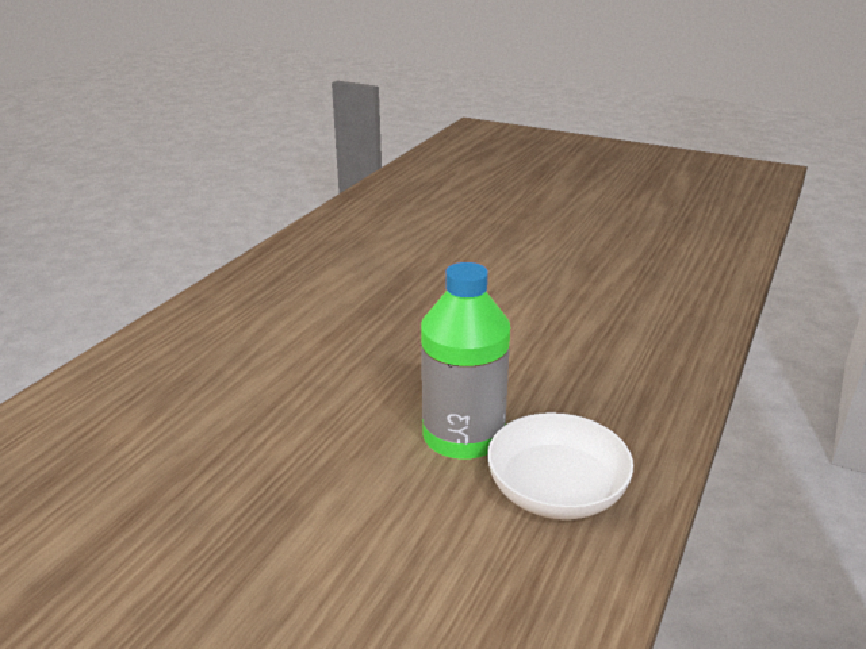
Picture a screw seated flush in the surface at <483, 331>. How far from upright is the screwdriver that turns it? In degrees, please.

55 degrees

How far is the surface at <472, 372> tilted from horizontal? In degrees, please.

90 degrees

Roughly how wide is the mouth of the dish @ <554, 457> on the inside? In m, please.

0.101 m

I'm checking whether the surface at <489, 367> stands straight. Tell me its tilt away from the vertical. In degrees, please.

0 degrees

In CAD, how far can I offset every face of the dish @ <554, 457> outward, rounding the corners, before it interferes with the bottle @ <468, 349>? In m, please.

0.005 m

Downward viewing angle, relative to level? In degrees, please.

31 degrees

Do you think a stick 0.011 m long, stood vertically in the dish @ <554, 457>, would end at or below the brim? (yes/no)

Yes

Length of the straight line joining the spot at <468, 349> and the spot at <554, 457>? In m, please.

0.118 m

